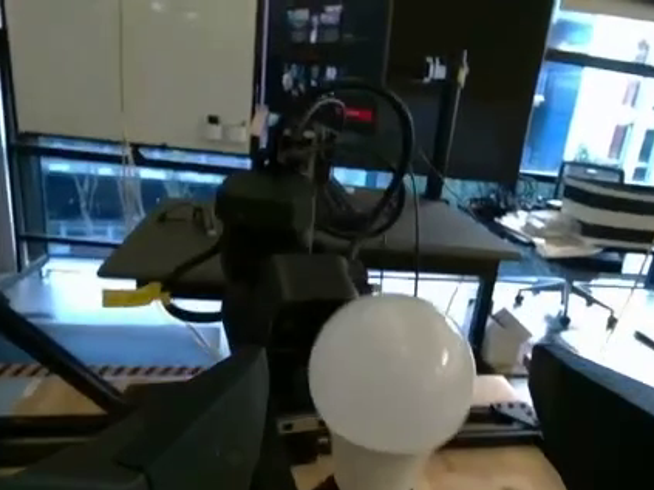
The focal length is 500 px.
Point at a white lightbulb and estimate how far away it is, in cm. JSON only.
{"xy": [393, 373], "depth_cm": 16.3}
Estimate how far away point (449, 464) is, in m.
0.655
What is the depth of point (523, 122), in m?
3.195
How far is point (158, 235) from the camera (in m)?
1.034
